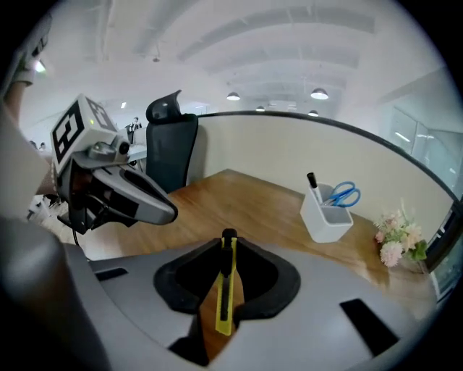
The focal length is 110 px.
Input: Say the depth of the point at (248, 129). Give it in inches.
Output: 17.1
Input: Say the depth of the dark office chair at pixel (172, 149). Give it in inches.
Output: 23.5
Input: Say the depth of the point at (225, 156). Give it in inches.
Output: 21.8
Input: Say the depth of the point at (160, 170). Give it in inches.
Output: 27.0
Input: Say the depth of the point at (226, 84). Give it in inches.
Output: 144.6
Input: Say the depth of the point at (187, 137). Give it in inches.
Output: 20.9
